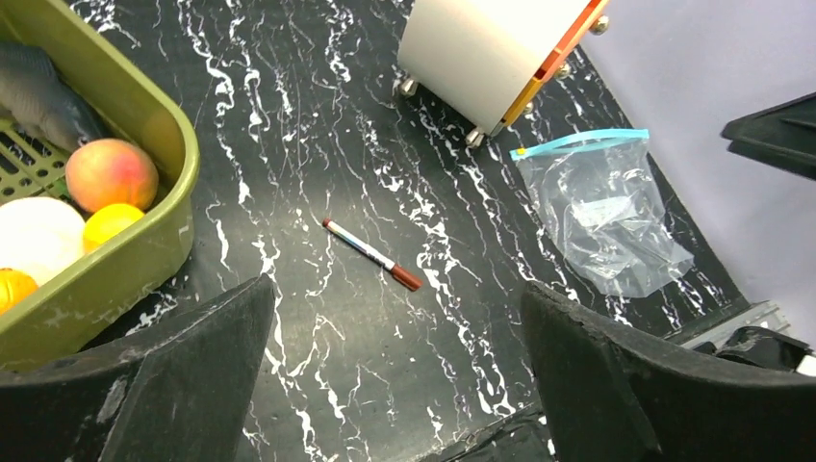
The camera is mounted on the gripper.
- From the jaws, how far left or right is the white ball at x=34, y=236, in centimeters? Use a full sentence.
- The side offset from the fingertips to the white ball at x=34, y=236 works out to 31.0 centimeters left.
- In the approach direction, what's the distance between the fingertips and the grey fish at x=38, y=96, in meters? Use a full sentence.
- In the gripper's forward direction, the gap from the tips to the grey fish at x=38, y=96 measures 0.271 meters.
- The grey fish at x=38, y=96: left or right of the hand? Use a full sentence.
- Compared with the jaws, the grey fish at x=38, y=96 is off to the left.
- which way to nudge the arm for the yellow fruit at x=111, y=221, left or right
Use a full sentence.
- To bring the tool in line with the yellow fruit at x=111, y=221, nudge it left.
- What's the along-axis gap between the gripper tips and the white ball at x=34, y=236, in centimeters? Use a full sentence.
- The approach-axis offset between the TCP and the white ball at x=34, y=236 is 13.9 centimeters.
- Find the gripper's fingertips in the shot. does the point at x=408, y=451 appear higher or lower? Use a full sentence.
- The point at x=408, y=451 is lower in the shot.
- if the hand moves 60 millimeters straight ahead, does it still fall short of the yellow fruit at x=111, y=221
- yep
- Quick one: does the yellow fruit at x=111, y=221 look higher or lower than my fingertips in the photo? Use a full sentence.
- In the photo, the yellow fruit at x=111, y=221 appears higher than the fingertips.
